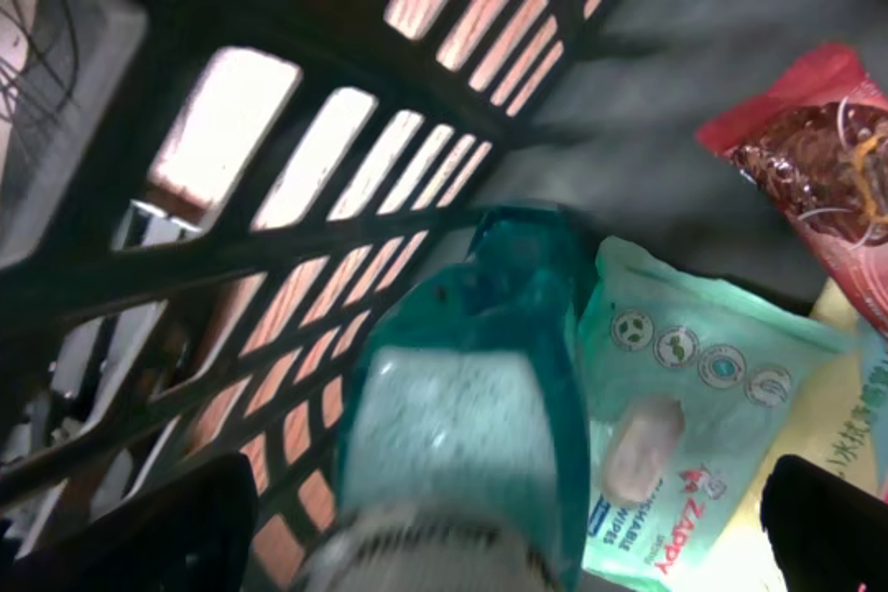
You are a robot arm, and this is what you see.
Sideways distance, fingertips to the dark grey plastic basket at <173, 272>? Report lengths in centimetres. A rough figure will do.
left by 4
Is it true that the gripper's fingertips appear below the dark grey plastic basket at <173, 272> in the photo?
yes
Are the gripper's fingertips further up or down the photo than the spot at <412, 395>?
down
